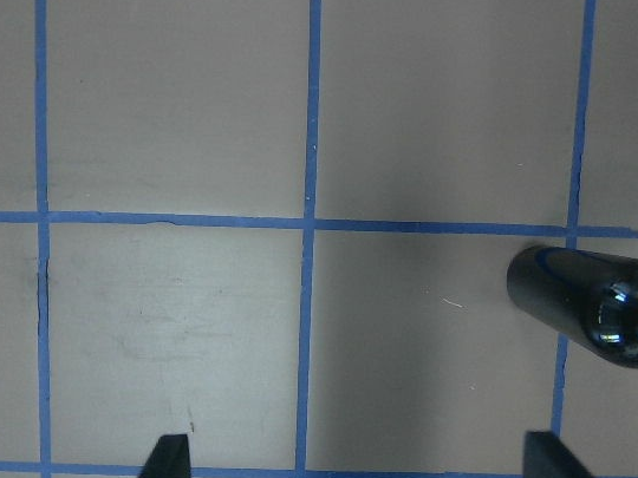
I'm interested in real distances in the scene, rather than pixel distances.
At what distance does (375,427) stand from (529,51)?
0.373 m

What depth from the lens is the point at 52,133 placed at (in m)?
0.488

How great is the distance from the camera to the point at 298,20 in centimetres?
48.5

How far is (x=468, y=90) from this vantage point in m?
0.493

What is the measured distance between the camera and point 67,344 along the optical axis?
50.3cm

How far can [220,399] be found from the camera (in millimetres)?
510

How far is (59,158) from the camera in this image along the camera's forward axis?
19.27 inches

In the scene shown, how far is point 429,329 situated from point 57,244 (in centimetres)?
35.1

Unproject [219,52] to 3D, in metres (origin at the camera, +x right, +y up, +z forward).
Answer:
(-0.089, 0.166, 0.486)

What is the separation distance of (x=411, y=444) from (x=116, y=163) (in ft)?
1.242

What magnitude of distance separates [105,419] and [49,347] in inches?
3.37

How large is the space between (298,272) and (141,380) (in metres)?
0.179

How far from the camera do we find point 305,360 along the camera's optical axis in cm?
50.9

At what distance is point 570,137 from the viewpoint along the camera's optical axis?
0.498m

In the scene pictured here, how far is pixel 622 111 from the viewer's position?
19.59 inches

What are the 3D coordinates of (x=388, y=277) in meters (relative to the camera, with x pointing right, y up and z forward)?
(0.064, -0.036, 0.505)

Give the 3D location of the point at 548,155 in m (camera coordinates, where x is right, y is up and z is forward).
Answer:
(0.208, 0.076, 0.499)

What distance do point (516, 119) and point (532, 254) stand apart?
12.2cm
